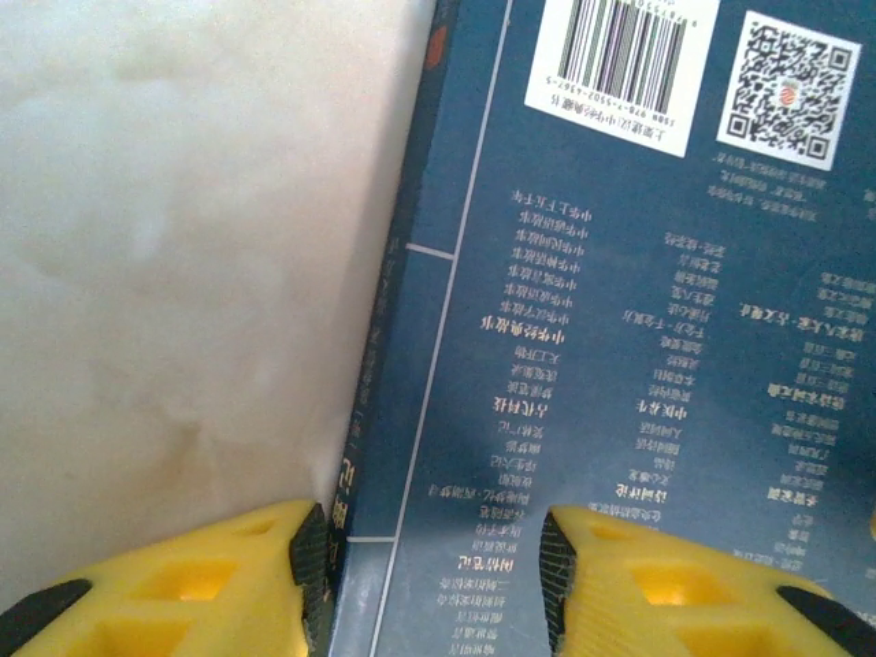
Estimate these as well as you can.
If the image were rotated 180 degrees, which side would the white barcode seen at (x=616, y=55) be on, right or left?
Answer:
left
After rotating the frame by 180°, which direction from the white barcode seen at (x=616, y=55), right or left, would you look to find the QR code seen at (x=790, y=85)?
Answer:
left
If a sheet slid horizontally across the camera's lens and covered the QR code seen at (x=790, y=85) before the blue paperback seen at (x=616, y=342), which side did it come in from, left or right?
Answer:
right
Moving your eyes upward from the bottom of the picture, which do you hit first: the QR code seen at (x=790, y=85) or the blue paperback seen at (x=616, y=342)?
Answer:
the blue paperback
Should a planner that only sees the left half of the picture be able to grasp the blue paperback seen at (x=616, y=342)?
Answer:
no
